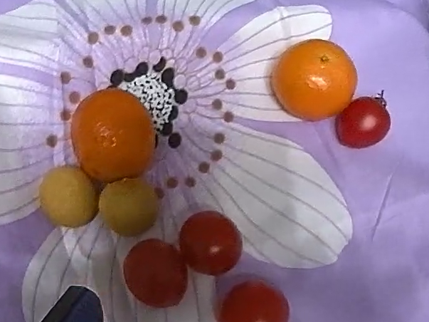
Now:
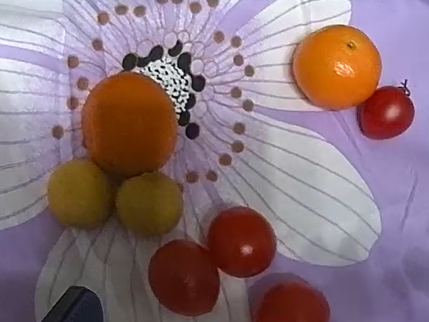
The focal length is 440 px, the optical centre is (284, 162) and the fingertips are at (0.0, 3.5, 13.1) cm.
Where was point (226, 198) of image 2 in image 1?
[202, 202]
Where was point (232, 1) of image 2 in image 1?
[214, 18]
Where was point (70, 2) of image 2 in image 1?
[63, 23]
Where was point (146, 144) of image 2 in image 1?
[126, 153]
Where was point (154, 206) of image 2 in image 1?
[131, 209]
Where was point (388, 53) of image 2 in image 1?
[366, 65]
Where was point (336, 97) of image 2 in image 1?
[311, 108]
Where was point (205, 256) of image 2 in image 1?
[175, 255]
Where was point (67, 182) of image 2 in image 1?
[56, 185]
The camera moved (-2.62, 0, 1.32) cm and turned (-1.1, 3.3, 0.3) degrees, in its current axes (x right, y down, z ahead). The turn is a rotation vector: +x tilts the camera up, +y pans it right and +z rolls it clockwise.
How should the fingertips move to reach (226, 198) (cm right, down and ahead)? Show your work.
In image 1: (202, 202)
Lens distortion: small
With the camera's turn undone = (202, 202) rotated by (1.1, -3.3, -0.3) degrees = (176, 194)
Shift in x = 176 - 226 = -50 px
Pixels from centre = 176 - 284 = -108 px
Depth = (focal length × move right - pixels from centre × move ahead) / shift = (440 × (-2.62) - (-108) × 1.32) / (-50) = (-1152.8 - (-142.56)) / (-50) = -1010.24 / (-50) = 20.2 cm
Right of the camera = (x - centre x) × depth / focal length = (226 - 284) × 20.2 / 440 = -2.7 cm
Down from the camera = (y - centre y) × depth / focal length = (198 - 162) × 20.2 / 440 = 1.7 cm
From the fingertips = (right, down, depth) - fingertips = (-2.7, 1.7, 20.2) - (0.0, 3.5, 13.1) = (-2.7, -1.8, 7.1) cm
Between the fingers? no
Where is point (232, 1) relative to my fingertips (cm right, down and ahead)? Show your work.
In image 1: (214, 18)
Lens distortion: significant, but it mostly cancels in the depth
With the camera's turn undone = (214, 18) rotated by (1.1, -3.3, -0.3) degrees = (186, 7)
Shift in x = 186 - 232 = -46 px
Pixels from centre = 186 - 284 = -98 px
Depth = (focal length × move right - pixels from centre × move ahead) / shift = (440 × (-2.62) - (-98) × 1.32) / (-46) = (-1152.8 - (-129.36)) / (-46) = -1023.44 / (-46) = 22.2 cm
Right of the camera ≈ -2.8 cm
Down from the camera ≈ -8.6 cm
From the fingertips = (right, down, depth) - fingertips = (-2.8, -8.6, 22.2) - (0.0, 3.5, 13.1) = (-2.8, -12.1, 9.1) cm
Between the fingers? no
